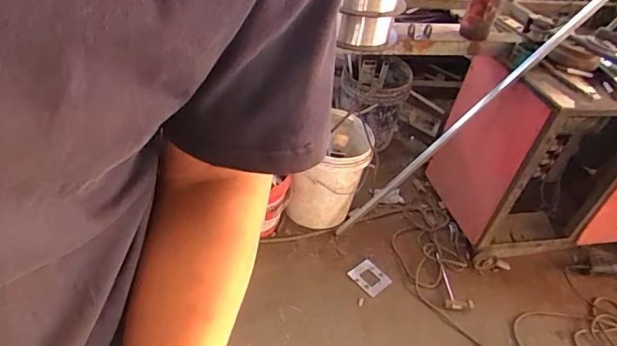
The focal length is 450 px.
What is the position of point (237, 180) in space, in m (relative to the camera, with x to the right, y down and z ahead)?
(-0.053, 0.006, 0.331)

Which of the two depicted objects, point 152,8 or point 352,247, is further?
point 352,247

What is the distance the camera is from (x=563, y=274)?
160.6 centimetres

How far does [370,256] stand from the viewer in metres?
1.67

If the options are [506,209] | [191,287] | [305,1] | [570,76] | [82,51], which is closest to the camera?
[82,51]

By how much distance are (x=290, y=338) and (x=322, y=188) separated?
479mm

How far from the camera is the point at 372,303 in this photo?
1.48 meters

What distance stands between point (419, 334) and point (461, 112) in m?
0.74

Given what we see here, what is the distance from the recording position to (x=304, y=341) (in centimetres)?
135.1

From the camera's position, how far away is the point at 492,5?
1.30 meters

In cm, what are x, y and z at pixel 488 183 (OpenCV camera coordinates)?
(60.2, 3.4, 154.9)

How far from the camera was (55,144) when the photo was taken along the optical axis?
0.18 meters

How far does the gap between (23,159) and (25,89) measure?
0.104 feet

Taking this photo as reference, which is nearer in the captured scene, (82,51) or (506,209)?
(82,51)

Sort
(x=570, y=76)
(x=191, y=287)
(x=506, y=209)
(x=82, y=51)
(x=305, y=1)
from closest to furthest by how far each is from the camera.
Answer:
1. (x=82, y=51)
2. (x=305, y=1)
3. (x=191, y=287)
4. (x=570, y=76)
5. (x=506, y=209)

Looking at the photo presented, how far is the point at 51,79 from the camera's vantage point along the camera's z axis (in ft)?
0.53

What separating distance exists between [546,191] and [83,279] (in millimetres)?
1831

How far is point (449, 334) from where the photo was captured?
143.6 cm

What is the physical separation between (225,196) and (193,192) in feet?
0.08

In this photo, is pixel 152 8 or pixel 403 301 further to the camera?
pixel 403 301

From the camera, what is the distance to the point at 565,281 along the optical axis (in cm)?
158.3

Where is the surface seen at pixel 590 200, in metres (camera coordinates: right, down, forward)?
(1.023, 0.099, 1.692)

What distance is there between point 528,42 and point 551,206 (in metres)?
0.67
